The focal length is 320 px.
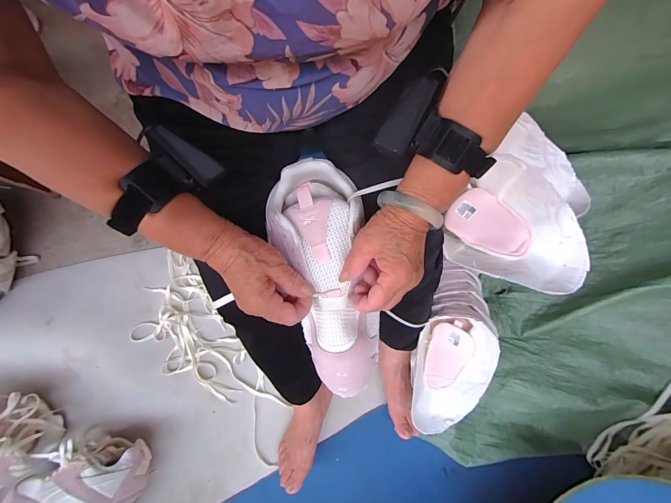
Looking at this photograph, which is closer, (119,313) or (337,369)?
(337,369)

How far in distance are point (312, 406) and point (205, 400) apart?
244 millimetres

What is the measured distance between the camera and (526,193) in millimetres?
452

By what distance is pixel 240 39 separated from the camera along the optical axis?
0.212 meters

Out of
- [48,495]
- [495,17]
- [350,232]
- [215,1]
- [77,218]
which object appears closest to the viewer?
[215,1]

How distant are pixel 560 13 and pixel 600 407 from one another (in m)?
0.713

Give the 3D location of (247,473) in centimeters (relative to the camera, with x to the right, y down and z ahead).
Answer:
(-18.6, 46.8, 66.5)

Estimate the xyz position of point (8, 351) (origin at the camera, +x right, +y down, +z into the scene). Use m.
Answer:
(-0.643, 0.197, 0.622)

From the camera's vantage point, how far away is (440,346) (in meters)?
0.582

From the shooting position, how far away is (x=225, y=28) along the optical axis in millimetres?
202

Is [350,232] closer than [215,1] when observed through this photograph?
No

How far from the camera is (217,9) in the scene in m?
0.189

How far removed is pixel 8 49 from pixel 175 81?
0.376 ft

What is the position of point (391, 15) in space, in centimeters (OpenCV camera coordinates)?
(3.7, -15.6, 21.0)

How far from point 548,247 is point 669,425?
0.450 metres

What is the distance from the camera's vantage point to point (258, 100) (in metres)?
0.298

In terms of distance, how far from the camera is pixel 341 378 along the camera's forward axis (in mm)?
352

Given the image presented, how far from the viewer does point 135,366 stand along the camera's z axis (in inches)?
26.16

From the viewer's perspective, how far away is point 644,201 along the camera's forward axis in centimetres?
65.0

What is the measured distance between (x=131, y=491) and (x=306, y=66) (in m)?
0.751

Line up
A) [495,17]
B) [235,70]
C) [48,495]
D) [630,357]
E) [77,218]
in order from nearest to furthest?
[495,17], [235,70], [48,495], [630,357], [77,218]

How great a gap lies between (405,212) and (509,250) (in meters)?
0.245
